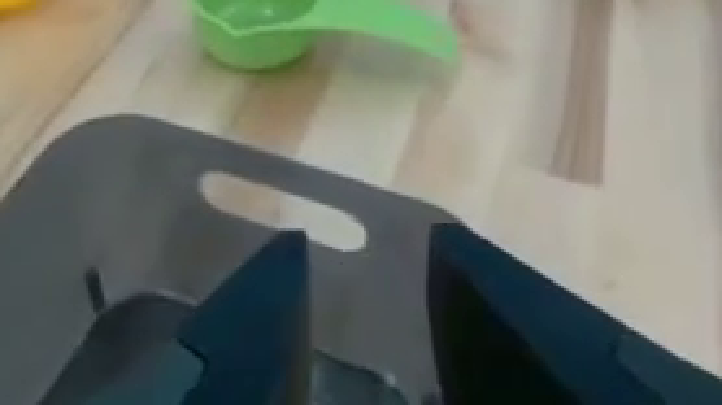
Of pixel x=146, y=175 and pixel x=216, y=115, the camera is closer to pixel x=146, y=175.
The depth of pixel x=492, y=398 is 8 centimeters.
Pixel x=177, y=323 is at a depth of 31 centimeters.
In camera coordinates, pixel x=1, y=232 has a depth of 24 centimeters.
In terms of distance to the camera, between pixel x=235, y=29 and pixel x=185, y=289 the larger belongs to pixel x=235, y=29.
